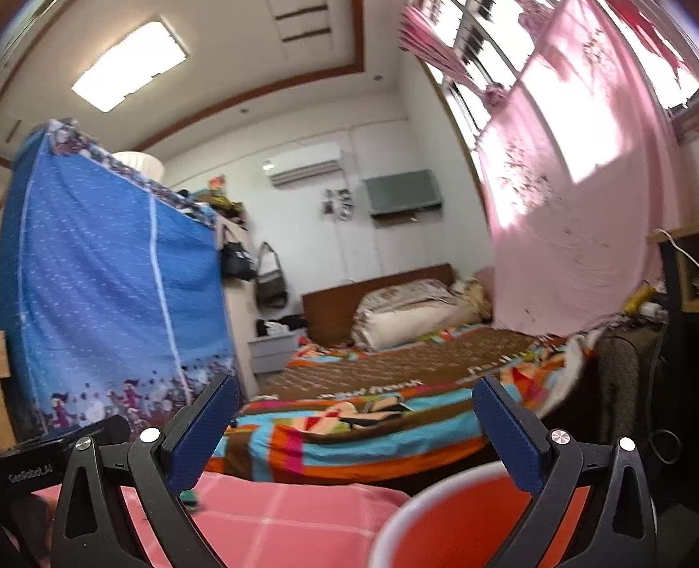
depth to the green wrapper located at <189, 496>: 0.21 m
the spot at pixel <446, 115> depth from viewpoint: 1.80 m
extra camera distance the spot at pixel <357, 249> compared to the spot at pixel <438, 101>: 0.82 m
